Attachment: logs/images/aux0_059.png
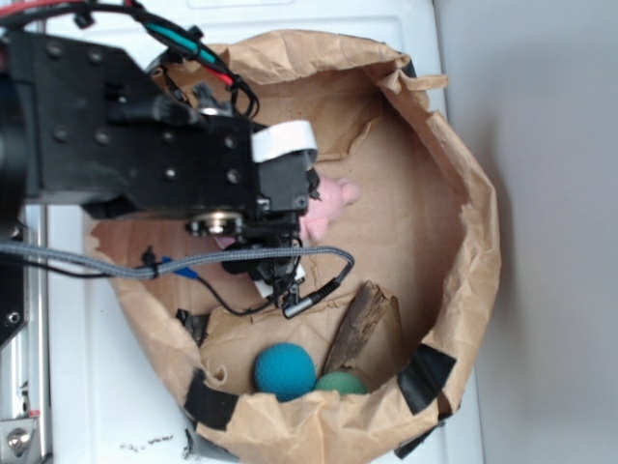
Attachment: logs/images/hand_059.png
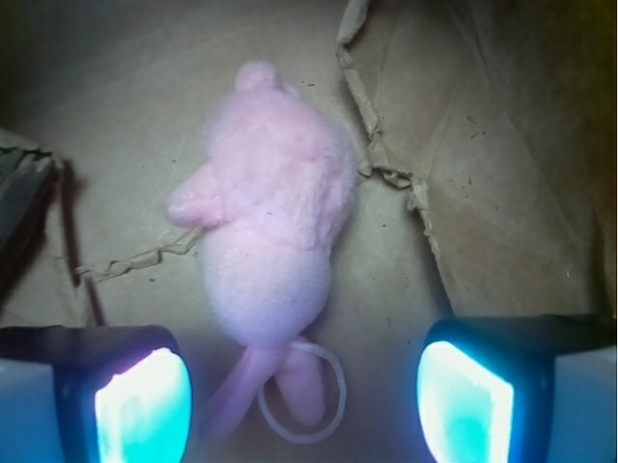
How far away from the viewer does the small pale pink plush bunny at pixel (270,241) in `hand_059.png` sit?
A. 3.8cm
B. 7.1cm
B.
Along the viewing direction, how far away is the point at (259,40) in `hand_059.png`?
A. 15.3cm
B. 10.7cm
B.
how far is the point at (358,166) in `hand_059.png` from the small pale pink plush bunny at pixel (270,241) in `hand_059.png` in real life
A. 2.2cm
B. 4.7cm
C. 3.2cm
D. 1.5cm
B.
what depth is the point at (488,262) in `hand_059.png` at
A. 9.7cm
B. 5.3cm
A.
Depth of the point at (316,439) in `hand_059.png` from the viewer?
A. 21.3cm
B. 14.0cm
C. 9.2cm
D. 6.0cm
C.
